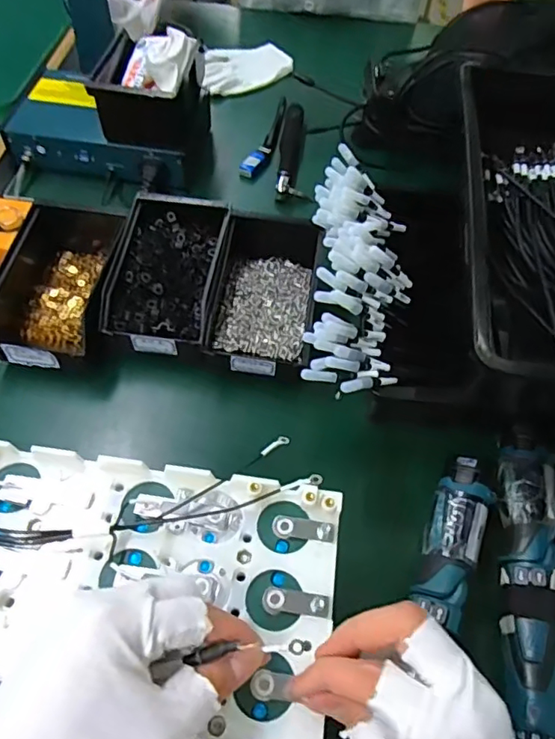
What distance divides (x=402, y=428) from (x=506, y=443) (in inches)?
3.83

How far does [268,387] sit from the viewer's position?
0.563m

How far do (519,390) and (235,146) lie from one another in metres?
0.511

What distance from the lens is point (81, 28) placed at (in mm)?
772

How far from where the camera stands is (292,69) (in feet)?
2.920

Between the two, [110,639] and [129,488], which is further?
[129,488]

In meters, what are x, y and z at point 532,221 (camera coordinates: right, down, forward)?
(0.257, -0.148, 0.547)

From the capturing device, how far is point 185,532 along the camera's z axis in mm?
326

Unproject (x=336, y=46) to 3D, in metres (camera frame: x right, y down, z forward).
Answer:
(0.104, -0.573, 0.970)

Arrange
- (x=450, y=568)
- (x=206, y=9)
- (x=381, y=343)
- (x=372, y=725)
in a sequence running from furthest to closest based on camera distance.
(x=206, y=9)
(x=381, y=343)
(x=450, y=568)
(x=372, y=725)

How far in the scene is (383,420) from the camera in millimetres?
547

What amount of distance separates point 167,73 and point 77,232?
0.221m

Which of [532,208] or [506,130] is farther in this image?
[506,130]

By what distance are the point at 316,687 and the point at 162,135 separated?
0.647 meters

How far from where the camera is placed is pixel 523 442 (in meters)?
0.496

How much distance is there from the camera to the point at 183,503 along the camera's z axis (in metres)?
0.333

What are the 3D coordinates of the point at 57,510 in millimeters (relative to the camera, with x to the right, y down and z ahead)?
(-136, 87, 334)

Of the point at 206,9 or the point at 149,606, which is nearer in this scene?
the point at 149,606

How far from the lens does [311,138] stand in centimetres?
79.6

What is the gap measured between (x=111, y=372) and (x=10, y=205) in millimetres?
241

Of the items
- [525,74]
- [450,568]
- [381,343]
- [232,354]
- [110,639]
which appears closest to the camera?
[110,639]

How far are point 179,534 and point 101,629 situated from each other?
0.332 feet

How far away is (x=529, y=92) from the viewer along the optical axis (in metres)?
0.724
